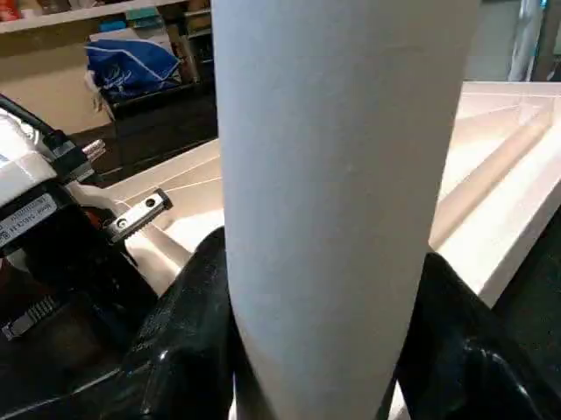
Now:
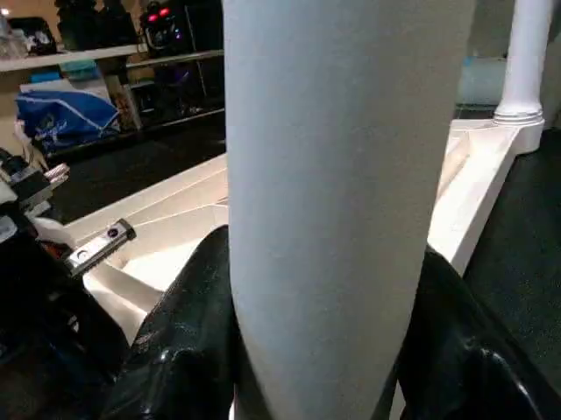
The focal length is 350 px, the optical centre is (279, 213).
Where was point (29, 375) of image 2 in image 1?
[75, 323]
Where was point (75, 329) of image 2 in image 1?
[117, 288]
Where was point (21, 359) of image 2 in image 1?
[70, 307]
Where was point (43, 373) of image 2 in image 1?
[86, 322]
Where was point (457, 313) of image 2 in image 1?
on the gripper
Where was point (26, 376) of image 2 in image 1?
[73, 324]
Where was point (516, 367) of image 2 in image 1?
on the gripper
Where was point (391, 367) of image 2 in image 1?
on the gripper
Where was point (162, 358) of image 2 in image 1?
on the gripper
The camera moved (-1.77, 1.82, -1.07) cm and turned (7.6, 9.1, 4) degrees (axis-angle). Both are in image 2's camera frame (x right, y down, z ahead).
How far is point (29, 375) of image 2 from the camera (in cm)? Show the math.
Same point in image 1: (75, 323)
Lens distortion: small
Corrected for the turn = (75, 323) rotated by (-7.6, -9.1, -4) degrees = (-12, 413)
Shift in x = -12 − 29 = -41 px
Pixels from centre = -12 − 279 = -291 px
Depth = (focal length × move right − pixels from centre × move ahead) ÷ shift = (350 × (-1.77) − (-291) × (-1.07)) ÷ (-41) = (-619.5 − 311.37) ÷ (-41) = -930.87 ÷ (-41) = 22.7 cm
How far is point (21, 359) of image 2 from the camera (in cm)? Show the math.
Same point in image 1: (70, 307)
Lens distortion: small
Corrected for the turn = (70, 307) rotated by (-7.6, -9.1, -4) degrees = (-18, 394)
Shift in x = -18 − 21 = -39 px
Pixels from centre = -18 − 279 = -297 px
Depth = (focal length × move right − pixels from centre × move ahead) ÷ shift = (350 × (-1.77) − (-297) × (-1.07)) ÷ (-39) = (-619.5 − 317.79) ÷ (-39) = -937.29 ÷ (-39) = 24.0 cm
